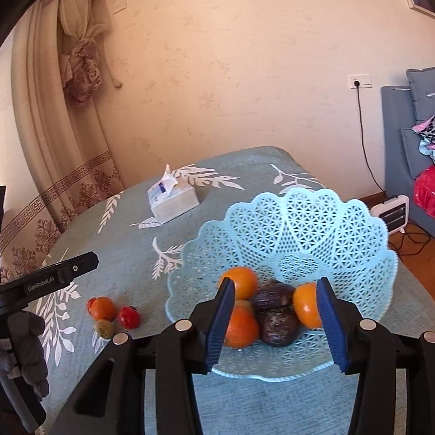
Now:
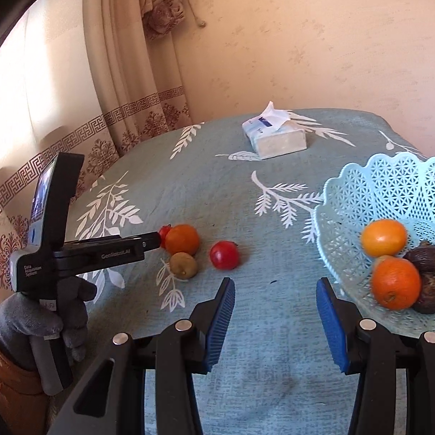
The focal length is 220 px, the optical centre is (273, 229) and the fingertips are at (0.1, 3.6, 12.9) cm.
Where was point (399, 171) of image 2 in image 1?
[259, 213]
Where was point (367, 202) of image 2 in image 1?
[231, 251]
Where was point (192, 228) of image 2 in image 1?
[108, 299]
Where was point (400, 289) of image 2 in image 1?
[228, 333]
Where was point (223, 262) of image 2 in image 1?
[127, 323]
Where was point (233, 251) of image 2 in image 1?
[133, 313]
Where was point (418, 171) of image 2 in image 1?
[280, 207]
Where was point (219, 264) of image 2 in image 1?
[125, 325]
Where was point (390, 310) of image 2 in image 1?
[237, 349]
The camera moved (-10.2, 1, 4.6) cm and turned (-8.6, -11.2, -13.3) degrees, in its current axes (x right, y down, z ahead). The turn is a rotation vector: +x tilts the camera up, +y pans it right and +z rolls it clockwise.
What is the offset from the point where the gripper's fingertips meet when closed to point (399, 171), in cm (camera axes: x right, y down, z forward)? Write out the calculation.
In image 1: (259, 213)
Lens distortion: too large to triangulate
Depth by eye ≈ 22.3 cm
Right of the camera ≈ 14.9 cm
Down from the camera ≈ -6.8 cm
Offset = (right, down, depth) - fingertips = (14.9, -6.8, 22.3) - (0.1, 3.6, 12.9) = (14.8, -10.4, 9.4) cm
Is that point where the fingertips would close? no
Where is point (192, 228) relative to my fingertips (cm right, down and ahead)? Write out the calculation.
In image 1: (108, 299)
Lens distortion: too large to triangulate
Depth by eye ≈ 22.8 cm
Right of the camera ≈ -8.8 cm
Down from the camera ≈ 0.0 cm
Offset = (right, down, depth) - fingertips = (-8.8, 0.0, 22.8) - (0.1, 3.6, 12.9) = (-8.9, -3.6, 9.9) cm
Is that point where the fingertips would close? no
